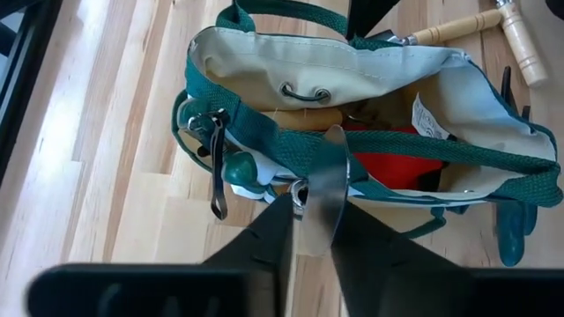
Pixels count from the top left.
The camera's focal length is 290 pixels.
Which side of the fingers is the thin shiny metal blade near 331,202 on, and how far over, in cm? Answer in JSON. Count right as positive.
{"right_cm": 0.5}
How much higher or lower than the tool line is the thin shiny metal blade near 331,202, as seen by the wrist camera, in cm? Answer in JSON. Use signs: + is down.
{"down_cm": -1.3}
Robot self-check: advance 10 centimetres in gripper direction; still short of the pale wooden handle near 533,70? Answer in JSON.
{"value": true}
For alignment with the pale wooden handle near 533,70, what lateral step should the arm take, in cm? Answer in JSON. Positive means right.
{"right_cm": 23.5}
